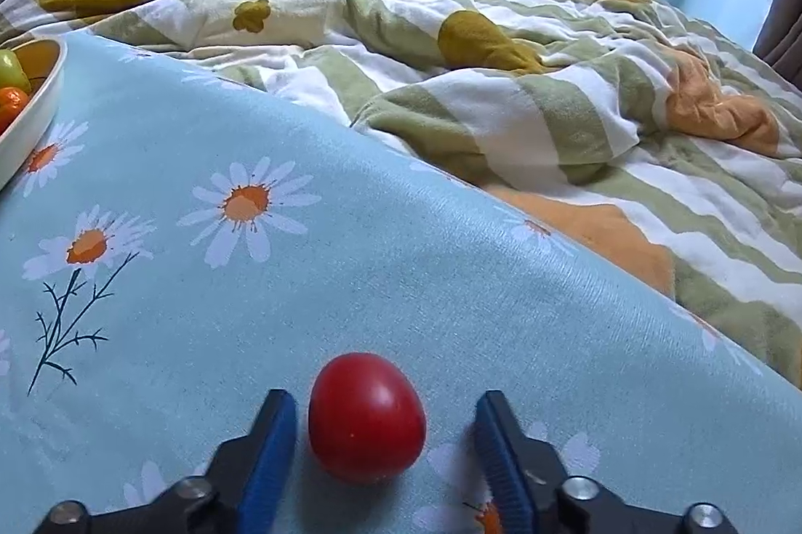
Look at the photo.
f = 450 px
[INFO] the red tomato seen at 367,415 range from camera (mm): 102
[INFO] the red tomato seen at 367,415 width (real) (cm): 3.0
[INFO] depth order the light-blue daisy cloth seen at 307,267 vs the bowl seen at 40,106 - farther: bowl
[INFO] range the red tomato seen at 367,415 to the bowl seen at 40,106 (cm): 23.9
